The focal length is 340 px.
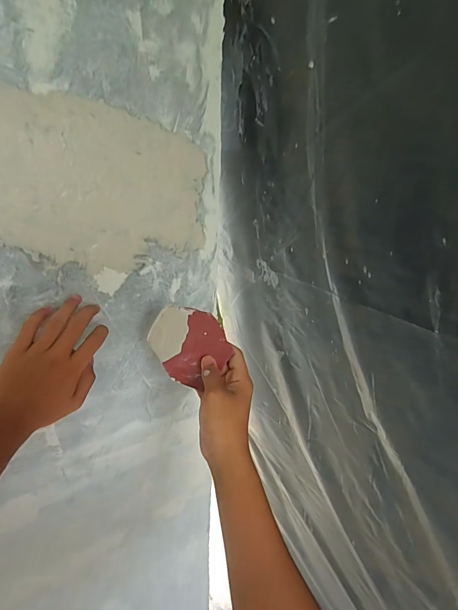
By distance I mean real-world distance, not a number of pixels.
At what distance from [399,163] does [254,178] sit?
0.237 meters

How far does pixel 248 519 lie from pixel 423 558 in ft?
1.349

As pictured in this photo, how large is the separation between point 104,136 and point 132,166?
0.042 m

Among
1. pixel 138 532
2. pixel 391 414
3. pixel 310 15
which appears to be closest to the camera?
pixel 310 15

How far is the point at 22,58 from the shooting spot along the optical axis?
31.9 cm

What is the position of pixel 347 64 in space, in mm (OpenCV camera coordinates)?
(124, -252, 353)

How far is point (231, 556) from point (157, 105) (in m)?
0.488

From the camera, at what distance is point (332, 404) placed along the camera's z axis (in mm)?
594

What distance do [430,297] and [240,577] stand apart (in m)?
0.341

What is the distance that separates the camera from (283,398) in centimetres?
70.8

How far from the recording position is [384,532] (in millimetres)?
604

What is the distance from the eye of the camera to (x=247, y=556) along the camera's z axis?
1.045 feet

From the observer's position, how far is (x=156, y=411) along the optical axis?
0.538 m

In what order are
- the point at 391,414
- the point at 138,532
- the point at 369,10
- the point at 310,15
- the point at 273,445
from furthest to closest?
the point at 273,445 → the point at 138,532 → the point at 391,414 → the point at 310,15 → the point at 369,10

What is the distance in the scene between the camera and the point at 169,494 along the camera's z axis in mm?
607

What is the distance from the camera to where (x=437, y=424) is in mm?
420

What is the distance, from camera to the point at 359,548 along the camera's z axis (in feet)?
2.255

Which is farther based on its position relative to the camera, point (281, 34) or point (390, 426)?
point (390, 426)

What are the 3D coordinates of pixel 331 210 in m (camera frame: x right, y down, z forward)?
(0.133, -0.122, 0.436)

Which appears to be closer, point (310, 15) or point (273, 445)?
point (310, 15)

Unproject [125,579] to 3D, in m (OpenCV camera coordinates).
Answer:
(-0.188, 0.496, 0.610)

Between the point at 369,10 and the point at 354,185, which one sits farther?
the point at 354,185

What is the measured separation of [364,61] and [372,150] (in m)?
0.084
